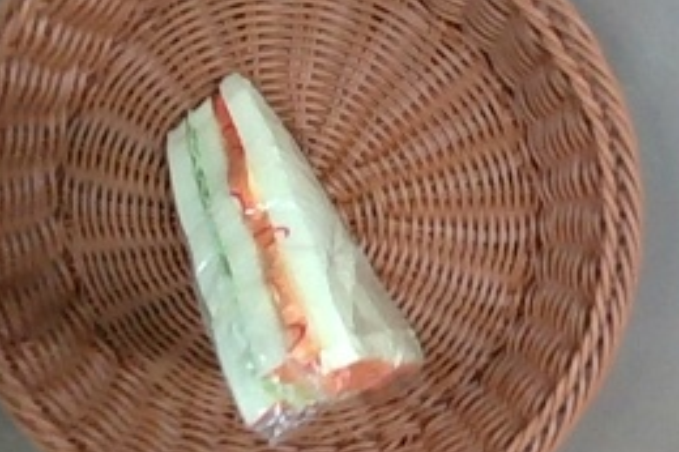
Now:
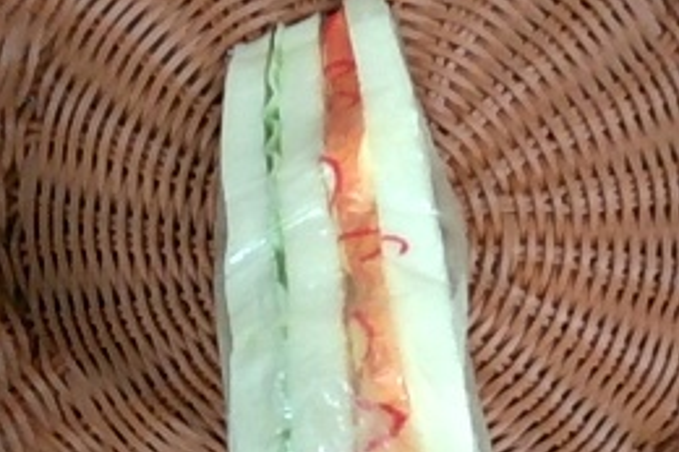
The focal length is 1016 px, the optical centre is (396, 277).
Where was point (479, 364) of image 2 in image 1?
[390, 275]
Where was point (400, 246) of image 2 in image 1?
[284, 232]
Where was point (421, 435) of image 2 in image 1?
[316, 333]
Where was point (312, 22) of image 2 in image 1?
[207, 103]
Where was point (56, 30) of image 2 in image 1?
[59, 158]
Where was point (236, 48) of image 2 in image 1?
[169, 133]
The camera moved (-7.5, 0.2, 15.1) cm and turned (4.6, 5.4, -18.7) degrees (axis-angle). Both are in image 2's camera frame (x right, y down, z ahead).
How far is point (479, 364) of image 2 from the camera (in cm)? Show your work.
In image 1: (390, 275)
Lens distortion: small
With the camera's turn undone = (390, 275) rotated by (-4.6, -5.4, 18.7) degrees = (283, 338)
Parallax in x = 283 - 479 = -196 px
Pixels from centre = 283 - 396 = -113 px
Depth = (focal length · move right - pixels from centre · move ahead) / parallax = (1016 · (-7.5) - (-113) · 15.1) / (-196) = (-7620 - (-1706.3)) / (-196) = -5913.7 / (-196) = 30.2 cm
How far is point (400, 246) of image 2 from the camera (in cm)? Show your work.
In image 1: (284, 232)
Lens distortion: small
With the camera's turn undone = (284, 232) rotated by (-4.6, -5.4, 18.7) degrees = (195, 263)
Parallax in x = 195 - 400 = -205 px
Pixels from centre = 195 - 396 = -201 px
Depth = (focal length · move right - pixels from centre · move ahead) / parallax = (1016 · (-7.5) - (-201) · 15.1) / (-205) = (-7620 - (-3035.1)) / (-205) = -4584.9 / (-205) = 22.4 cm
